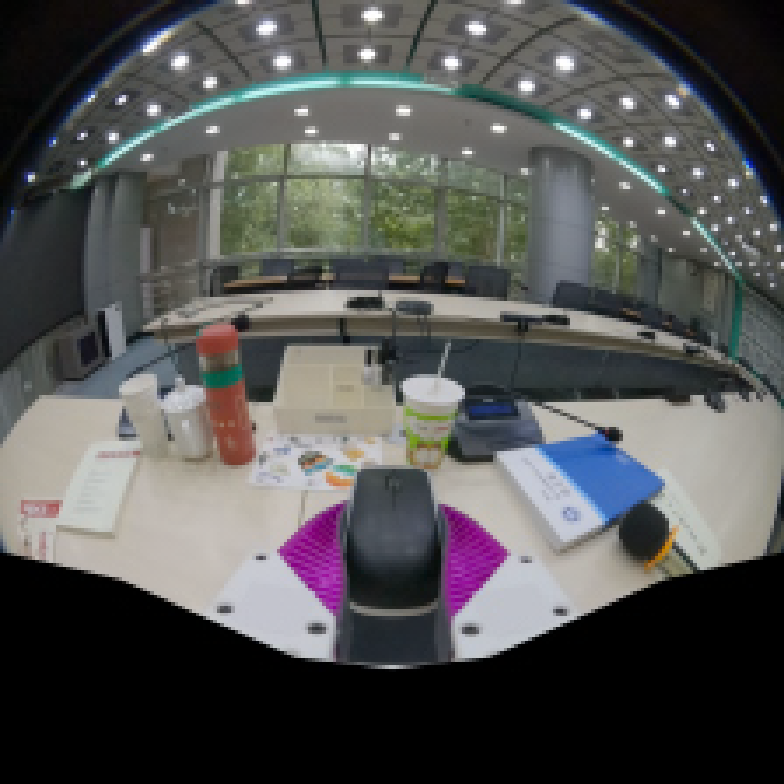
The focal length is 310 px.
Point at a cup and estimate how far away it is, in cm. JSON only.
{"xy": [432, 404], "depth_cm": 41.0}
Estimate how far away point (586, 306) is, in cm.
296.3
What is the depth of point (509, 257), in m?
5.231
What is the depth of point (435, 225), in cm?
479.6
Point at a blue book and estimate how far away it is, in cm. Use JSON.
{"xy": [579, 488], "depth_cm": 39.4}
